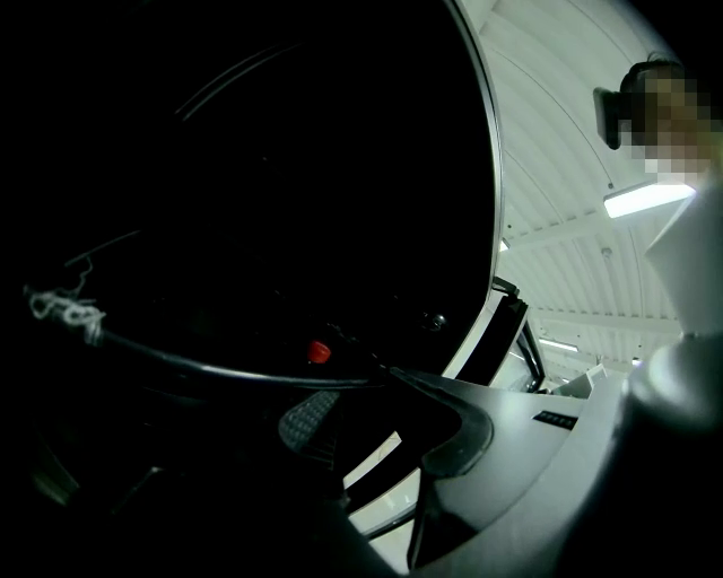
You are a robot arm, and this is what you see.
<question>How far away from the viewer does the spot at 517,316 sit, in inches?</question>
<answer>7.6 inches</answer>
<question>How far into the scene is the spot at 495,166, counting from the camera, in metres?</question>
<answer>0.071 metres</answer>
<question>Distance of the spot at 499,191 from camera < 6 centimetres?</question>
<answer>no</answer>
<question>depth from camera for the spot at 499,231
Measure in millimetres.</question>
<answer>125 millimetres</answer>
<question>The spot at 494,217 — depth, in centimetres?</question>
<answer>10.2 centimetres</answer>
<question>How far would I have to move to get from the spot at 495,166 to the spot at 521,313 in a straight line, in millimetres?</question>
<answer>218 millimetres</answer>
